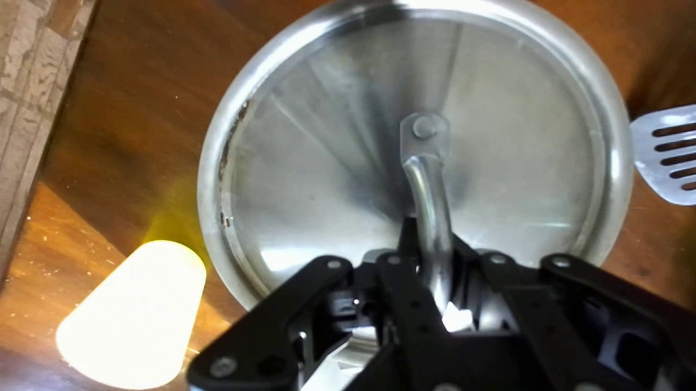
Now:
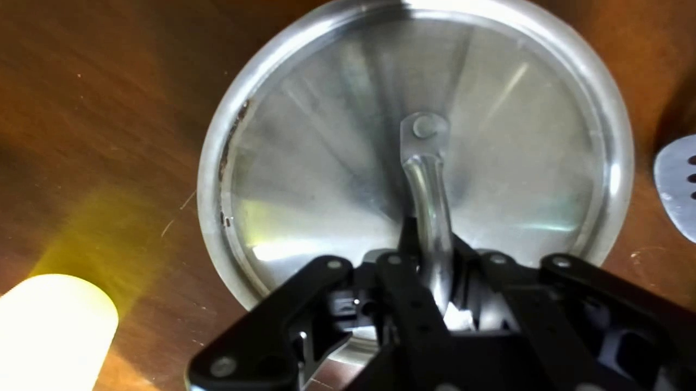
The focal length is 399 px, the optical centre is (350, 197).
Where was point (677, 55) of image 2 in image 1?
[636, 48]
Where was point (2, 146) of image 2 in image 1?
[126, 150]
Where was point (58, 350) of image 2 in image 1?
[172, 292]
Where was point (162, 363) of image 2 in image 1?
[238, 308]
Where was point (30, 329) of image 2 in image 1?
[152, 277]
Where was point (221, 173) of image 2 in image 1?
moved
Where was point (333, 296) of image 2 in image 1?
on the gripper
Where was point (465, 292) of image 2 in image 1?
on the gripper
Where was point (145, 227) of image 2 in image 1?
hidden
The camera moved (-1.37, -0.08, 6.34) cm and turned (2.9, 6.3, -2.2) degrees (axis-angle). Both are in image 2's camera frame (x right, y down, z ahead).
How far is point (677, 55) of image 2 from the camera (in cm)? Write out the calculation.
In image 1: (636, 48)
Lens distortion: small
Corrected for the turn = (636, 48) rotated by (-2.9, -6.3, 2.2) degrees = (575, 89)
Disparity in x = 575 - 677 = -102 px
Pixels from centre = 575 - 350 = 225 px
Depth = (focal length * move right - pixels from centre * move ahead) / disparity = (399 * (-1.37) - 225 * 6.34) / (-102) = (-546.63 - 1426.5) / (-102) = -1973.13 / (-102) = 19.3 cm
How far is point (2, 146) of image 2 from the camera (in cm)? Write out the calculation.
In image 1: (126, 150)
Lens distortion: small
Corrected for the turn = (126, 150) rotated by (-2.9, -6.3, 2.2) degrees = (67, 158)
Disparity in x = 67 - 2 = 65 px
Pixels from centre = 67 - 350 = -283 px
Depth = (focal length * move right - pixels from centre * move ahead) / disparity = (399 * (-1.37) - (-283) * 6.34) / 65 = (-546.63 - (-1794.22)) / 65 = 1247.59 / 65 = 19.2 cm
